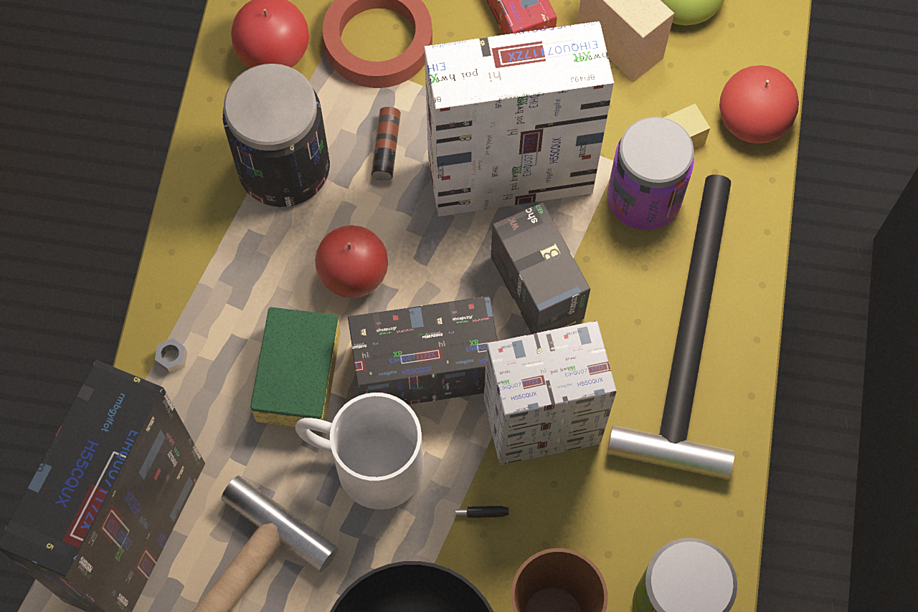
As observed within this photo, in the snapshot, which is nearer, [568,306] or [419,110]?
[568,306]

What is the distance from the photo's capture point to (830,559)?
222.9 centimetres

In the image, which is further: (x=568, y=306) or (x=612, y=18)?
(x=612, y=18)

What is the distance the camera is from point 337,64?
153.0 cm

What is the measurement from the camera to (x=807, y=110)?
2.50m

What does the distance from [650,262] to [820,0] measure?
4.154 feet

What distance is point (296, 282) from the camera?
146.3cm

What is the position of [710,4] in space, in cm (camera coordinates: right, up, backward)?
(24.5, 29.4, -151.6)

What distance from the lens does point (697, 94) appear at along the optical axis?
153.8 centimetres

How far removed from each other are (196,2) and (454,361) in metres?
1.40

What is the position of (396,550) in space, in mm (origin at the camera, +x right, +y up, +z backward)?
(-55, -215, -1370)

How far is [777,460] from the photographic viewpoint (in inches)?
89.89

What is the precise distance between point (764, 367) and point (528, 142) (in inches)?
11.99

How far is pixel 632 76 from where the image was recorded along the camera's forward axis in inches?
60.42

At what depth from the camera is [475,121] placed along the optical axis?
1.32 m

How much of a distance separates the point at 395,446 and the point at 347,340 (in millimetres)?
114

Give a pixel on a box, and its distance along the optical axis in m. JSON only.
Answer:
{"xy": [105, 494], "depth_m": 1.164}

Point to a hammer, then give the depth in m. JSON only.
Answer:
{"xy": [263, 544], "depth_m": 1.346}

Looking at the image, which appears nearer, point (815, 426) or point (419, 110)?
point (419, 110)
